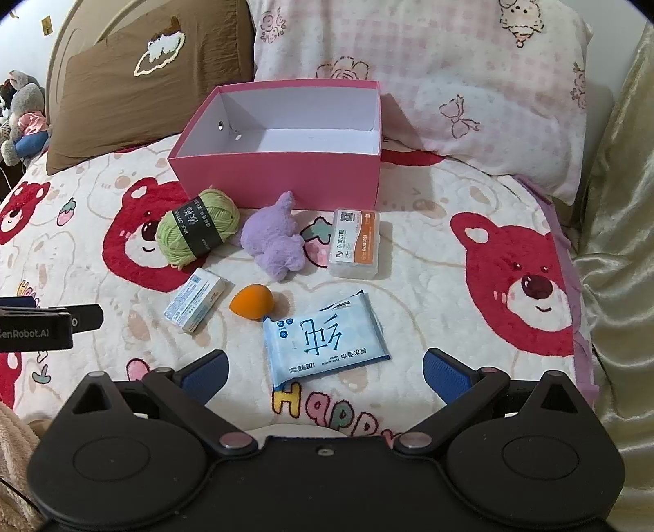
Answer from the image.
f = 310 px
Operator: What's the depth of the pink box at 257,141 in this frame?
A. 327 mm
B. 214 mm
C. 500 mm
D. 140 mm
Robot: C
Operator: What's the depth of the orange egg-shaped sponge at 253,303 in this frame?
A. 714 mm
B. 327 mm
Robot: B
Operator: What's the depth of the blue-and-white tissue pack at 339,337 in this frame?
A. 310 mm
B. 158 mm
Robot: A
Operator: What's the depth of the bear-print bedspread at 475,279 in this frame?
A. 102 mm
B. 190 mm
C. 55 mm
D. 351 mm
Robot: D
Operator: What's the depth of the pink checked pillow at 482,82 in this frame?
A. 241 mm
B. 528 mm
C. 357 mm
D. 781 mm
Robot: C
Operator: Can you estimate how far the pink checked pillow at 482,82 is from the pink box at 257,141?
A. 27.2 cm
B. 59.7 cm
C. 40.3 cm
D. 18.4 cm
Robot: C
